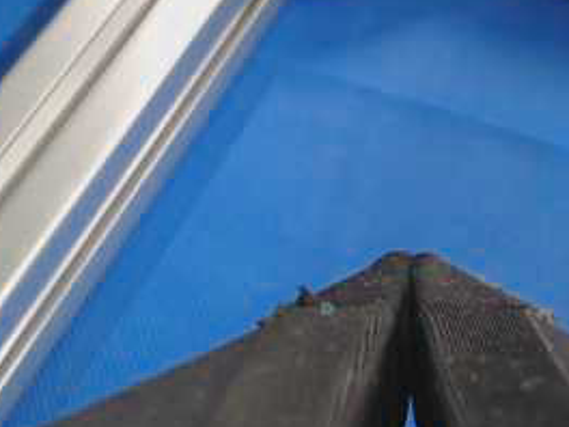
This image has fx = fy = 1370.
Give the 3D distance separating pixel x=37, y=59 and pixel x=242, y=296. In cm, please. A rough figure will do. Digits only.
6
Give the 3D distance separating pixel x=160, y=164 and pixel x=134, y=311. In cm, please. A rough figure will do. Digits only.
3
Give the 3D distance separating pixel x=511, y=70 and pixel x=253, y=141. In cm, please. A rough figure will do. Digits only.
6
What is the distance between the camera and pixel x=511, y=70? In cm, please. A rough figure will do. Digits only.
31
